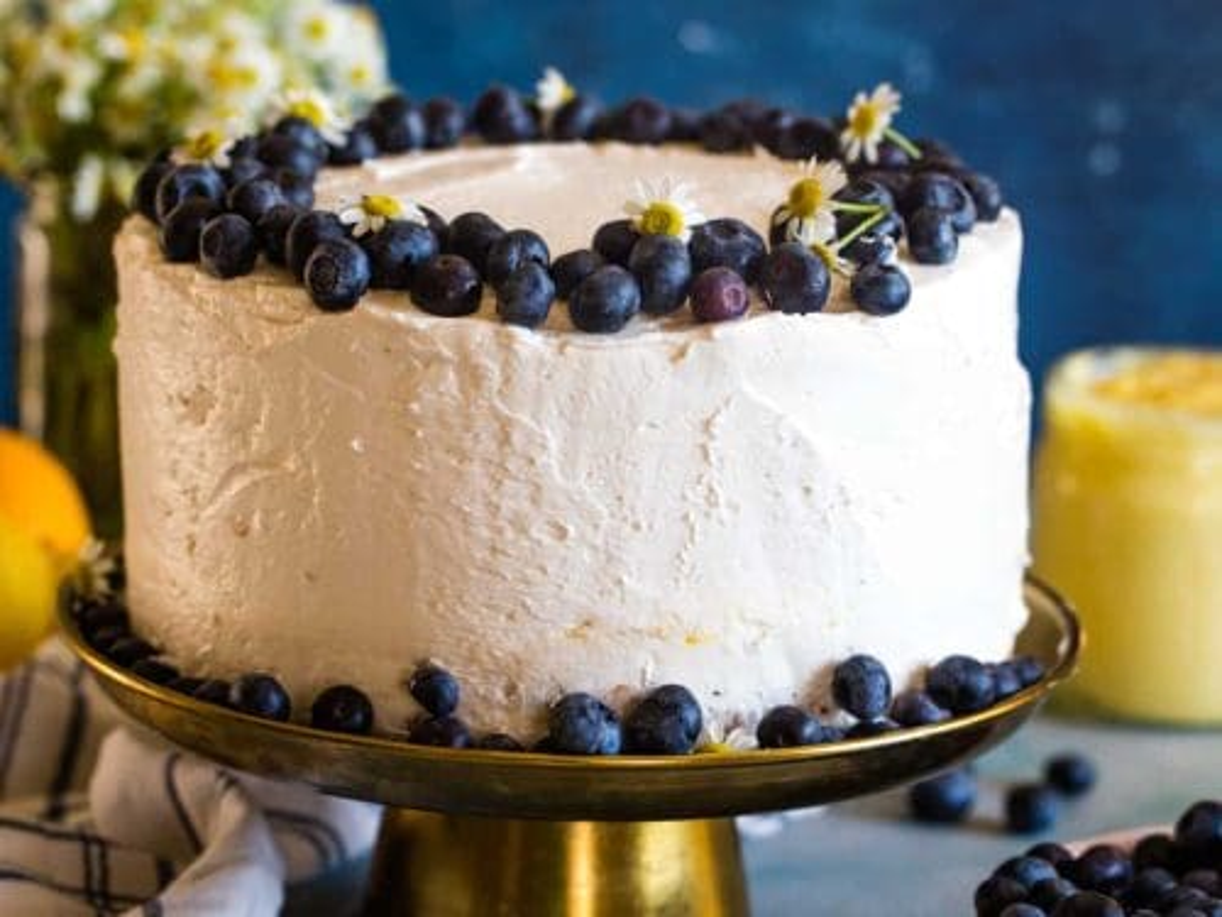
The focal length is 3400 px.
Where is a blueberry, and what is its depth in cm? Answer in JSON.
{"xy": [399, 253], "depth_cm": 63.9}
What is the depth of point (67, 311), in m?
0.93
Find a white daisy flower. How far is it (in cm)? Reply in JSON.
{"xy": [377, 213], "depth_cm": 64.5}
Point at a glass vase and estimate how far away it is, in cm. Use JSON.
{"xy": [72, 343], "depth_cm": 92.6}
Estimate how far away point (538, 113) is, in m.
0.78
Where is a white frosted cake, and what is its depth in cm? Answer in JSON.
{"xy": [570, 465], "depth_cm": 63.3}
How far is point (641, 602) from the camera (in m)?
0.64
